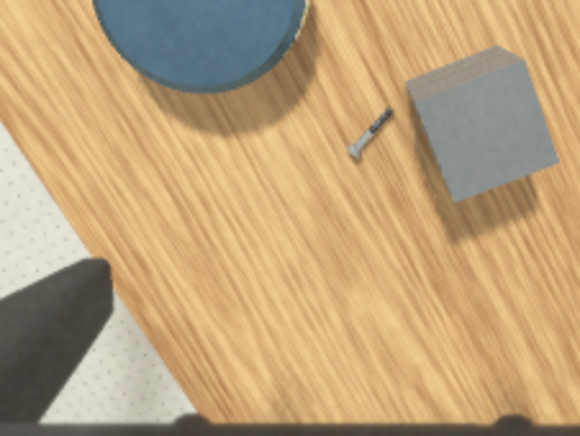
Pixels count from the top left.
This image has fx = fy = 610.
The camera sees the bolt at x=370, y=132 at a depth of 277mm.
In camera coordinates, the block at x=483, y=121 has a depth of 230mm.
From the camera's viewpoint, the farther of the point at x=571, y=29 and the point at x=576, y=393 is the point at x=576, y=393.
